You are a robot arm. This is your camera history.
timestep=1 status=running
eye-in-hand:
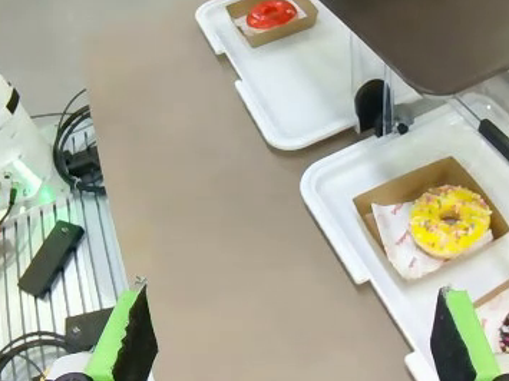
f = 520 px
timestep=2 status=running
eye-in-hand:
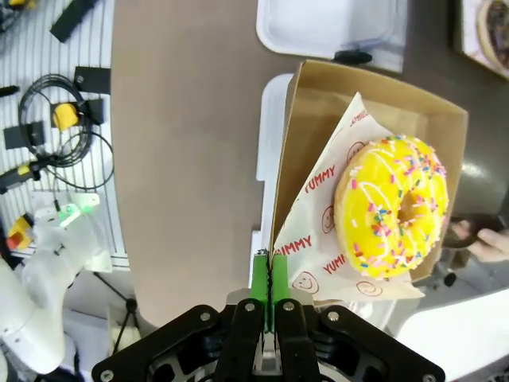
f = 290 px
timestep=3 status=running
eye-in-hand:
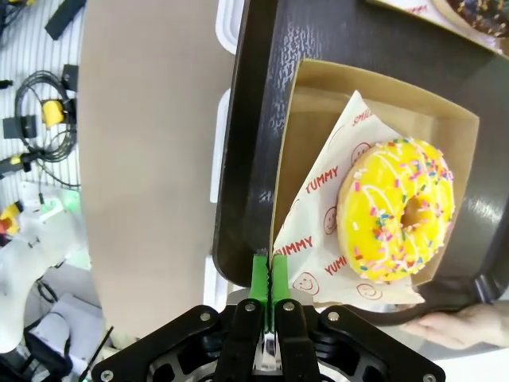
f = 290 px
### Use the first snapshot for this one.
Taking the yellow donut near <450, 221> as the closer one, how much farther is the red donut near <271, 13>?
The camera's distance to the red donut near <271, 13> is greater than its distance to the yellow donut near <450, 221> by 33.1 cm.

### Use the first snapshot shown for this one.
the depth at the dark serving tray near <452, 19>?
The camera's distance to the dark serving tray near <452, 19> comes out to 47.2 cm.

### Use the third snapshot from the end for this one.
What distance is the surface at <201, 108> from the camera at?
The picture puts the surface at <201, 108> at a depth of 82.1 cm.

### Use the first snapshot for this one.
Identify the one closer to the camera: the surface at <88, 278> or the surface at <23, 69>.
Between the surface at <88, 278> and the surface at <23, 69>, the one closer to the camera is the surface at <88, 278>.

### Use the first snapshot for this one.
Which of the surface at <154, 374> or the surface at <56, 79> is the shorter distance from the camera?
The surface at <154, 374> and the surface at <56, 79> differ in depth, and the closer of them is the surface at <154, 374>.

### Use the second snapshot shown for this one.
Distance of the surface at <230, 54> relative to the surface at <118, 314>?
As the crow flies, the surface at <118, 314> to the surface at <230, 54> is 182.9 cm.

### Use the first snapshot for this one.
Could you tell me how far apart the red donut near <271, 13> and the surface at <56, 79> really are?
The red donut near <271, 13> and the surface at <56, 79> are 209.4 cm apart.

